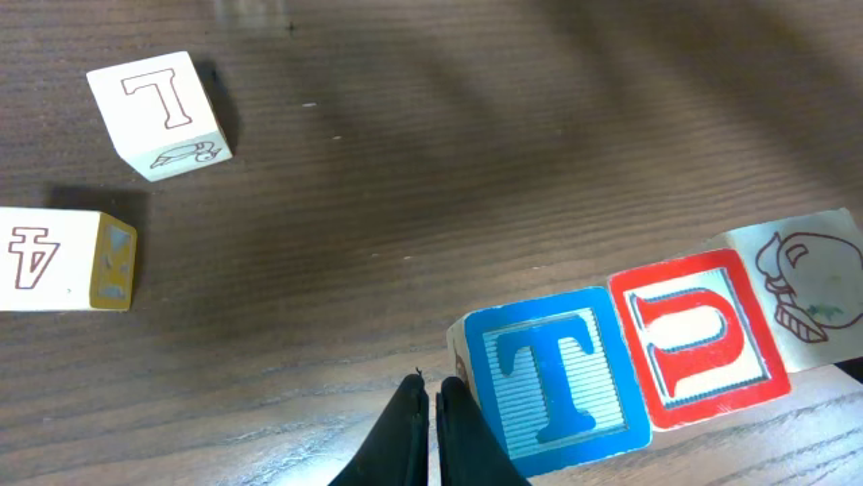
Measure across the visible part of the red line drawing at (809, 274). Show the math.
Real size ≈ 2.3 cm
Endpoints: (809, 232), (809, 342)
Size in the image = 342 − 232 = 110 px
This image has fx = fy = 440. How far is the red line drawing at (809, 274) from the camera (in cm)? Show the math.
Depth = focal length × real size ÷ size in the image = 440 × 2.3 ÷ 110 = 9.2 cm
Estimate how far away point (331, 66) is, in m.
0.186
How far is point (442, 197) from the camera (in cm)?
19.1
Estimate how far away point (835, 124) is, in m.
0.269
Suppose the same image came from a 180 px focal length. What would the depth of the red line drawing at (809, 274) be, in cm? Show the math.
Depth = focal length × real size ÷ size in the image = 180 × 2.3 ÷ 110 = 3.8 cm
